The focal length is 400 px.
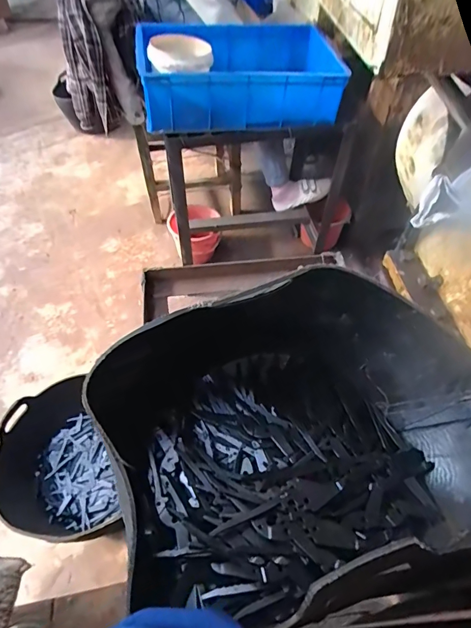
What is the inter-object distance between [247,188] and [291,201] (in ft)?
1.736

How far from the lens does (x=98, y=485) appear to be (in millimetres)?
1077

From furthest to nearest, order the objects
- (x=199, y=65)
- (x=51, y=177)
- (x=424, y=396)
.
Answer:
1. (x=51, y=177)
2. (x=199, y=65)
3. (x=424, y=396)

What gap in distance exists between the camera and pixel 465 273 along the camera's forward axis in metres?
0.542

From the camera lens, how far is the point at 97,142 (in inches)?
94.94

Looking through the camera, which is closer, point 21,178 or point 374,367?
point 374,367

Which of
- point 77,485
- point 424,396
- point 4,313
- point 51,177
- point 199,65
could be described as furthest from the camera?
point 51,177

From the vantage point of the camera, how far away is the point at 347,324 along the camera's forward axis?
1.737 ft

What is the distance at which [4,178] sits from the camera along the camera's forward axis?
2.373 metres

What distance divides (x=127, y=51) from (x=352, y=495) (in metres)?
1.489

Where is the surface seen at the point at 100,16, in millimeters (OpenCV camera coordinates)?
(-382, -846, 1146)

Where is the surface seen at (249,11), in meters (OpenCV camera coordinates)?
(0.064, -1.372, 1.835)

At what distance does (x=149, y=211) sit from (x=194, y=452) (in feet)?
5.357

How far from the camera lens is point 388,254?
0.678 metres

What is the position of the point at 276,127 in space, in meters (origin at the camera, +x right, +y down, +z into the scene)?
(0.111, -0.503, 1.090)

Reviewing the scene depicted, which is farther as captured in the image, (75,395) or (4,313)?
(4,313)

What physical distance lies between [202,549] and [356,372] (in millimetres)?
299

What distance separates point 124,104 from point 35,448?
44.60 inches

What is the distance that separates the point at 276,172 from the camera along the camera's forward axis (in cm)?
156.0

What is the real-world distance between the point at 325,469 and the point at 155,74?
37.71 inches

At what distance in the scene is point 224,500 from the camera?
0.434 metres

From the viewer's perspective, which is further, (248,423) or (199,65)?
(199,65)

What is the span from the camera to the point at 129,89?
1.349m
